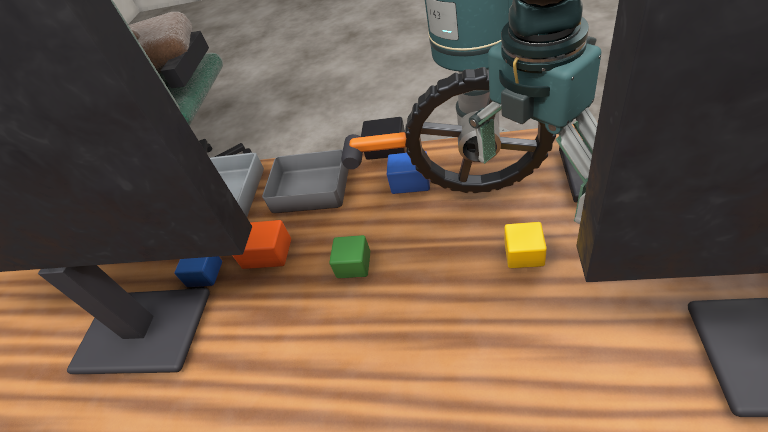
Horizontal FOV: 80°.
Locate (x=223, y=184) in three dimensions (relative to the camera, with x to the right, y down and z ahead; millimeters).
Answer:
(-199, -39, 572)

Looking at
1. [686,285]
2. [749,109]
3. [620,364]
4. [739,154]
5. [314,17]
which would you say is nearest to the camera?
[749,109]

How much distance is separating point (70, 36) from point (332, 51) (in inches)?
112.42

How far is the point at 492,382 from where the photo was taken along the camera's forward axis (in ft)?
2.135

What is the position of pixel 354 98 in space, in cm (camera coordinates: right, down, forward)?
(-16.9, -67.5, 264.2)

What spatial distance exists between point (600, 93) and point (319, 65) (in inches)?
66.67

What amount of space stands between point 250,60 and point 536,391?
3.138 m

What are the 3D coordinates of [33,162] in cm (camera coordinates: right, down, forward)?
(-38.2, -5.8, 50.2)

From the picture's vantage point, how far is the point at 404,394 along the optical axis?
0.664 m

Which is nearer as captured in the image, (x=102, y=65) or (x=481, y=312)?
(x=102, y=65)

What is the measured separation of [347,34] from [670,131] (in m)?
3.143

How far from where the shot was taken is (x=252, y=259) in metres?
0.857

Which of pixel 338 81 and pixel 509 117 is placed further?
pixel 338 81

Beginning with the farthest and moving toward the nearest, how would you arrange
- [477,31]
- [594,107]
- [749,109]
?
[594,107] → [477,31] → [749,109]

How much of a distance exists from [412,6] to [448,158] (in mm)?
2691

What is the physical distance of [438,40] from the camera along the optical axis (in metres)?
1.471

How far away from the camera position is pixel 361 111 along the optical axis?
2.541 m

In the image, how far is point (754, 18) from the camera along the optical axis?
27.1 cm

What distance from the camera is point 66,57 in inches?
15.79

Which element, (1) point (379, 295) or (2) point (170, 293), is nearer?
(1) point (379, 295)

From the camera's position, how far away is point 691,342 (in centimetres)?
63.3

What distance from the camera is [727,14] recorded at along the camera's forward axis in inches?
10.63
